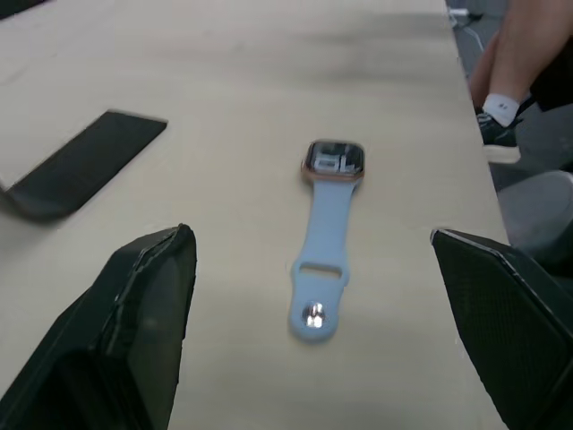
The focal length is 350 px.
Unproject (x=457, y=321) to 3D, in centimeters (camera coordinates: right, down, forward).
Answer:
(4.3, 2.7, 8.8)

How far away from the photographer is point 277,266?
0.571 feet

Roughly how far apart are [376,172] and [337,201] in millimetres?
36

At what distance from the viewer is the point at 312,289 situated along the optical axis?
162mm

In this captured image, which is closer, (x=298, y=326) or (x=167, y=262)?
(x=167, y=262)

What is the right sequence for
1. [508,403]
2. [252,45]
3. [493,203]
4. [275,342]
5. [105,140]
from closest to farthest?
[508,403]
[275,342]
[493,203]
[105,140]
[252,45]

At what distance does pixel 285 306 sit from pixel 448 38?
1.187 ft

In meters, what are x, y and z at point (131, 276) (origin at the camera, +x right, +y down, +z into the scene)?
(-0.029, 0.012, 0.065)

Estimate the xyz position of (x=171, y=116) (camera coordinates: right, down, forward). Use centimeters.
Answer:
(-9.5, -8.1, 29.3)

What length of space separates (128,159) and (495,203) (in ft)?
0.793

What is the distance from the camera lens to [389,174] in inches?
8.53

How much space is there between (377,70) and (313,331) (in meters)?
0.269

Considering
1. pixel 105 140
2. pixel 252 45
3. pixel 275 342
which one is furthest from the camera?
pixel 252 45

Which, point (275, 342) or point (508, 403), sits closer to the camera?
point (508, 403)

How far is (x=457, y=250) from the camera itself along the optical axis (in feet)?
0.289

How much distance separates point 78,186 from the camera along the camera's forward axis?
23.3 centimetres

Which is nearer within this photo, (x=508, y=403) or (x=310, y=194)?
(x=508, y=403)

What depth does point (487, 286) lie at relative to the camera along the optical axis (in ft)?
0.245

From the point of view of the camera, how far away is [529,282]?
0.066m

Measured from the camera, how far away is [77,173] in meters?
0.245

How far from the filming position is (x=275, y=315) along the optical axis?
15.3 cm

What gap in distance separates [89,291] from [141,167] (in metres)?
0.200

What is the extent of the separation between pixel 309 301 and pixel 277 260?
29mm
